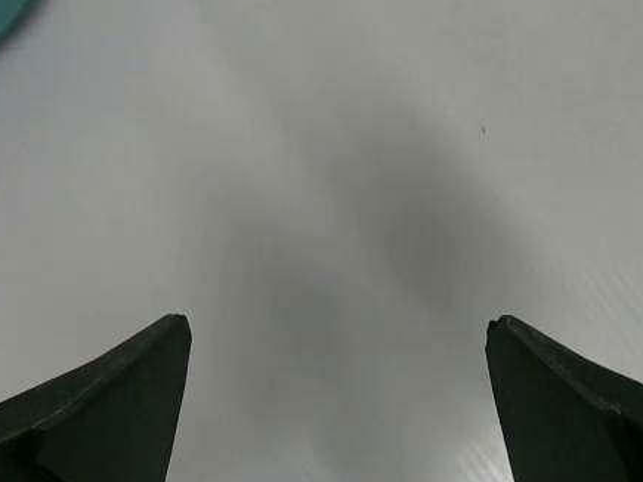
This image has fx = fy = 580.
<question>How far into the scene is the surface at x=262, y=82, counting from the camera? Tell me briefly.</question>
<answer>I'd estimate 29.5 cm.</answer>
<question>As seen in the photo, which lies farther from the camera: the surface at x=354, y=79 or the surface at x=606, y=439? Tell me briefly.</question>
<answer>That would be the surface at x=354, y=79.</answer>
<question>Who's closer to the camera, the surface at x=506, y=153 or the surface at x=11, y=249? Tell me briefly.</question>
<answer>The surface at x=506, y=153.</answer>
